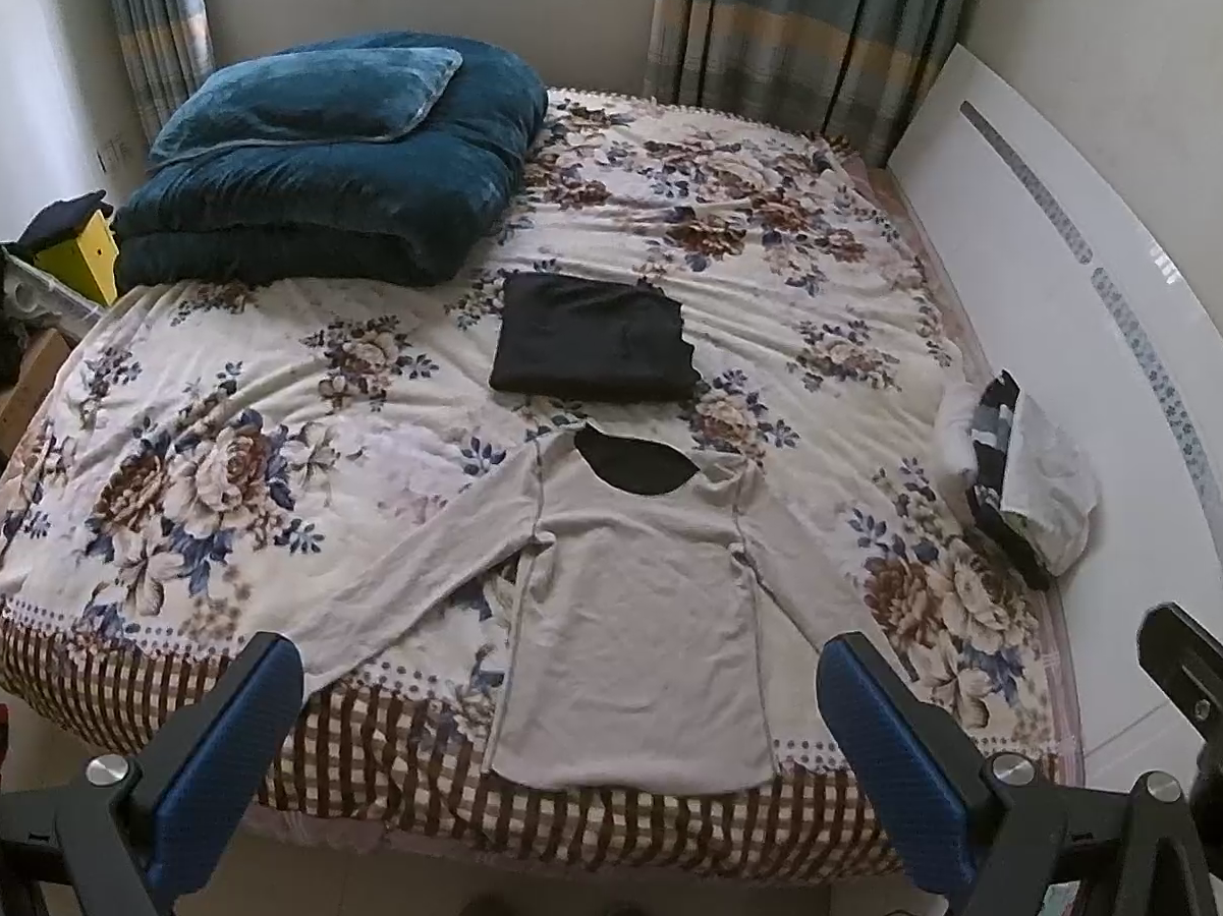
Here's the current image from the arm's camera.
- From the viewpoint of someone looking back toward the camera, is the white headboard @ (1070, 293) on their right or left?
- Left.
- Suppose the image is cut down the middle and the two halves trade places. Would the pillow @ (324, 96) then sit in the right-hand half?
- Yes.
